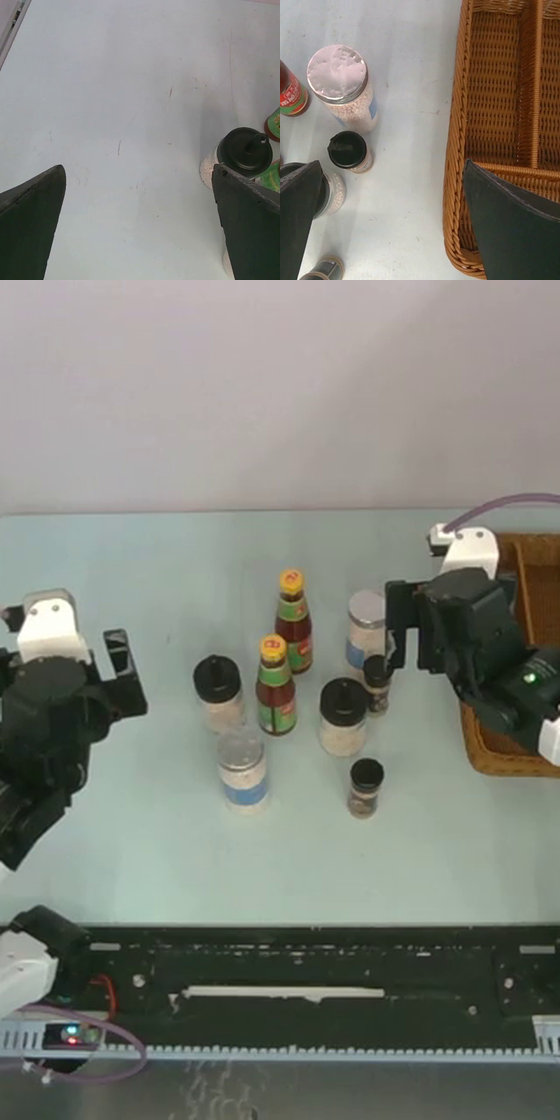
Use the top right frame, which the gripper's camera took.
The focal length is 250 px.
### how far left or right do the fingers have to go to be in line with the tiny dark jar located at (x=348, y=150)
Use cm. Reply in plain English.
The horizontal offset in the image from the tool tip to the tiny dark jar located at (x=348, y=150) is 4.5 centimetres left.

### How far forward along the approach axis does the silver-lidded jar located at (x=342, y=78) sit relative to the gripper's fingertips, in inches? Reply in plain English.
Looking down the gripper's axis, the fingertips are behind the silver-lidded jar located at (x=342, y=78) by 4.3 inches.

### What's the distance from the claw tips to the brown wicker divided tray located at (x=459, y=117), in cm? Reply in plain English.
From the end effector fingertips to the brown wicker divided tray located at (x=459, y=117) it is 19.1 centimetres.

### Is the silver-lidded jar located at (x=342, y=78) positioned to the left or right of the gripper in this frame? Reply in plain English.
From the hand's current position, the silver-lidded jar located at (x=342, y=78) is to the left.

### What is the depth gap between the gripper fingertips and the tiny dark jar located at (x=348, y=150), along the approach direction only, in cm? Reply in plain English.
Projected onto the approach axis, the distance from the fingertips to the tiny dark jar located at (x=348, y=150) comes to 7.8 centimetres.

